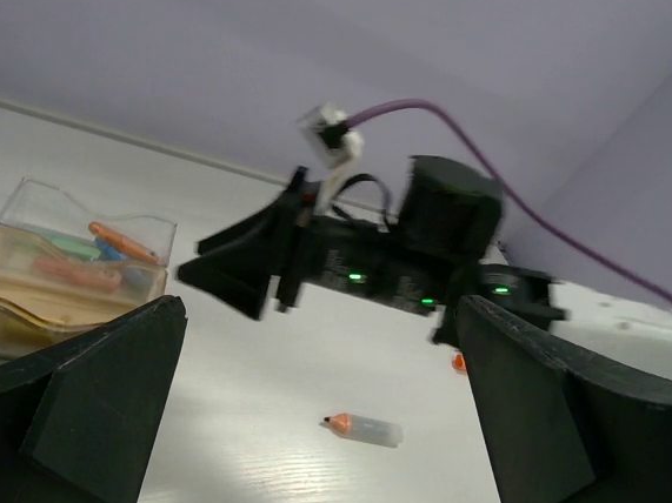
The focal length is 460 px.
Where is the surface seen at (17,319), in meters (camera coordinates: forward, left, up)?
(0.382, 0.267, -0.057)

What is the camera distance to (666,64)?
870 mm

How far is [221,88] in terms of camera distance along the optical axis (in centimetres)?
72.3

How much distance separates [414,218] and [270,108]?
1.745 ft

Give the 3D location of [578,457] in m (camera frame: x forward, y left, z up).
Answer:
(0.077, -0.041, -0.035)

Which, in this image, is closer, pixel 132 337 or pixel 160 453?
pixel 132 337

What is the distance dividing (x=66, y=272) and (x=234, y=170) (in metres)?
0.389

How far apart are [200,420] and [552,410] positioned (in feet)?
1.411

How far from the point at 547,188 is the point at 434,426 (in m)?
0.693

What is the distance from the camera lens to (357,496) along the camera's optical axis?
47.6 cm

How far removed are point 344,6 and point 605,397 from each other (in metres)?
0.716

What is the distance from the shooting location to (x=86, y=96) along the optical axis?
0.684 meters

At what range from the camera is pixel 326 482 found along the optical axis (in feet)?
1.541

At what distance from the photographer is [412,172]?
0.998 ft

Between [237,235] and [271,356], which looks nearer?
[237,235]

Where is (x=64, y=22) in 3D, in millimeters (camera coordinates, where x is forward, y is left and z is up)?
(608, 362, 304)

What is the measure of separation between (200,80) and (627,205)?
2.730ft

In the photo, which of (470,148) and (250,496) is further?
(470,148)

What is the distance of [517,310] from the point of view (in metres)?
0.311

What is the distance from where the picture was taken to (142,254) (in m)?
0.535

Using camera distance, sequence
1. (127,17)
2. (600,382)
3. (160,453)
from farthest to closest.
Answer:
1. (127,17)
2. (160,453)
3. (600,382)

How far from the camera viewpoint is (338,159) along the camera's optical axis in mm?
318

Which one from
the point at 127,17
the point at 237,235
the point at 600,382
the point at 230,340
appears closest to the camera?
the point at 600,382
